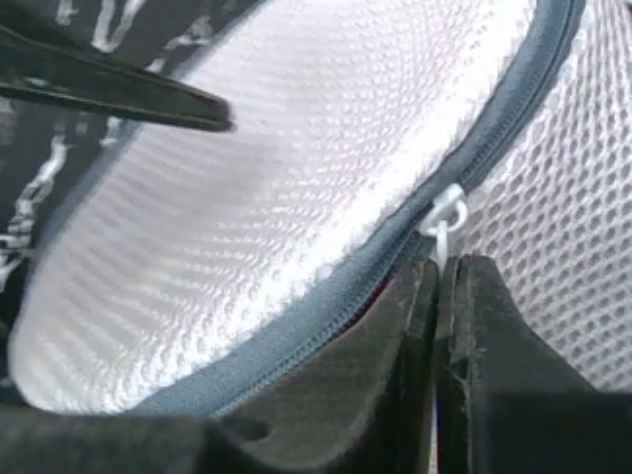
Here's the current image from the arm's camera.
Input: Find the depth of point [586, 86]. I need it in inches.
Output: about 5.9 in
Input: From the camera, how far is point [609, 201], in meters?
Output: about 0.159 m
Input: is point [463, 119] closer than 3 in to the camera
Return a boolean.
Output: false
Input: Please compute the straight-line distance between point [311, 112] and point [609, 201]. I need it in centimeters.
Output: about 7.0 cm
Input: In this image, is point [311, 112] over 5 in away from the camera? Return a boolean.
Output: true
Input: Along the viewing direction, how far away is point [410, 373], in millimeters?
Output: about 91 mm
